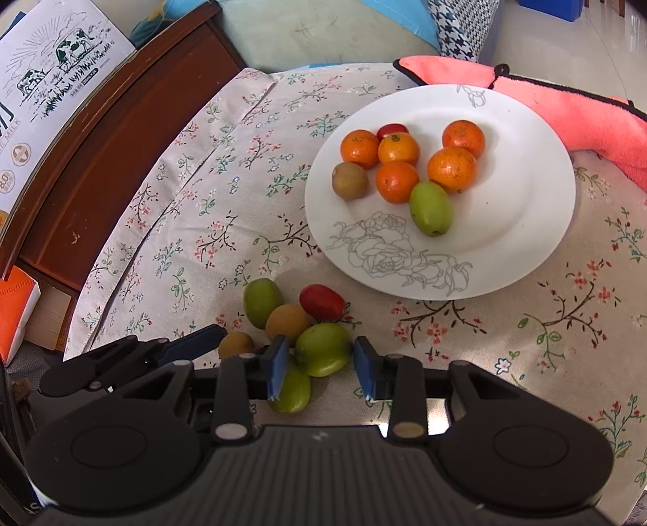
(1) The white plate @ (526, 226) is how far from point (100, 263) (cm)? Format: JSON
Solution: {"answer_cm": 43.6}
(2) In three-dimensional space, how far apart are the green fruit @ (323, 348) and point (295, 51) (cm)? Format: JSON
Solution: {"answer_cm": 43.1}
(3) Range to the white plate @ (526, 226) (cm)? Format: JSON
Solution: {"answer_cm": 14.9}
